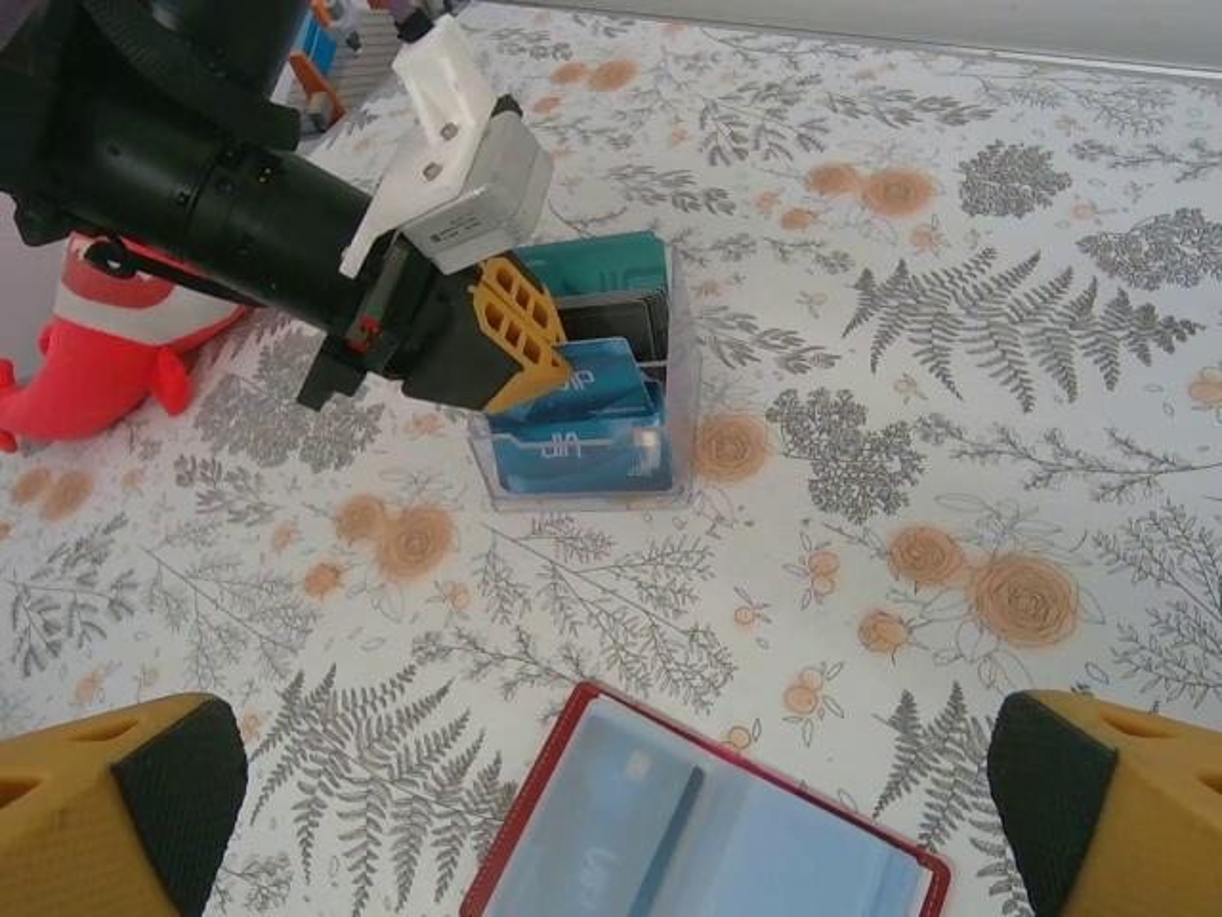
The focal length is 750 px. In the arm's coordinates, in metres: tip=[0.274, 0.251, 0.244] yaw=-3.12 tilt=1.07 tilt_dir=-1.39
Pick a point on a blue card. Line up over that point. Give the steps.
Blue card: at (583, 390)
Going straight down, the gripper lands at: (790, 880)
Offset right in the image ≈ -0.064 m
Offset up in the image ≈ 0.195 m
Image right, in the arm's axes = (cos(yaw), sin(yaw)) = (cos(-3.12), sin(-3.12)) = (-1.000, -0.022)
Image up, in the arm's axes = (-sin(yaw), cos(yaw)) = (0.022, -1.000)
Move = offset right × image right + offset up × image up = -0.064 × (-1.000, -0.022) + 0.195 × (0.022, -1.000) = (0.068, -0.194) m
New position = tip + move = (0.274, 0.251) + (0.068, -0.194) = (0.342, 0.057) m
Distance to move = √(0.068² + (-0.194)²) = 0.206 m
Lined up already (within 0.02 m)? 0.206 ≥ 0.02, so no
